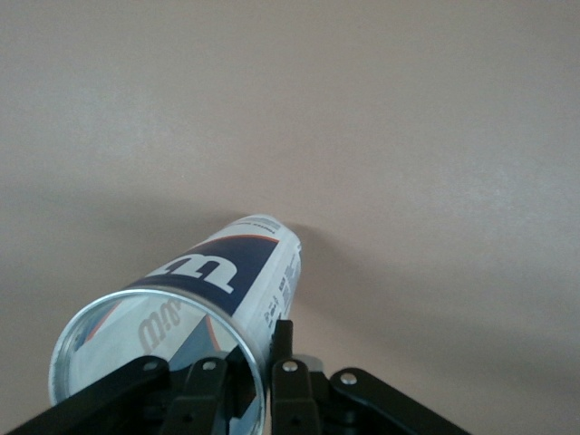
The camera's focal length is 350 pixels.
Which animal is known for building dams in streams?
The beaver
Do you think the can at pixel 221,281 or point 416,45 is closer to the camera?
The can at pixel 221,281
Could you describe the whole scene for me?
A black gripper is at the bottom of the view, with a white and dark blue can lying on its side at its jaws. Behind them is a plain, beige-grey surface with soft shadows. Nothing else is around.
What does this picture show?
It shows a white and blue can at the jaws of a black gripper, against a plain beige-grey background.
